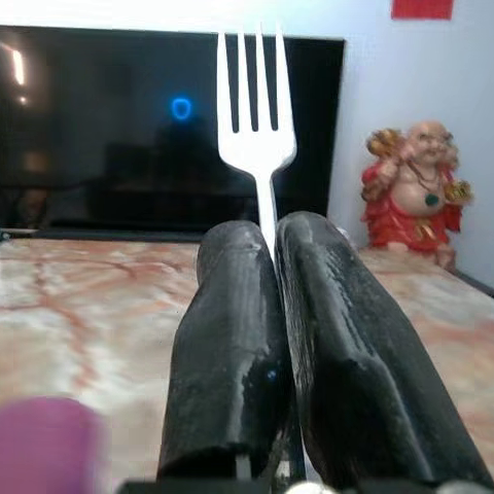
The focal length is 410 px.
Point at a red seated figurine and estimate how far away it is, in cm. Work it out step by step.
Position in the image: (411, 190)
Edge pixels: (362, 184), (470, 200)
Span in the image = √((470 - 362)² + (200 - 184)²) = 109 px
Real span ≈ 31.1 cm
Depth = focal length × real span / span in the image = 410 × 31.1 / 109 = 117.0 cm
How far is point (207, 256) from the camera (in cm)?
8.5
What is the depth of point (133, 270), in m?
0.720
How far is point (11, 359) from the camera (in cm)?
42.8
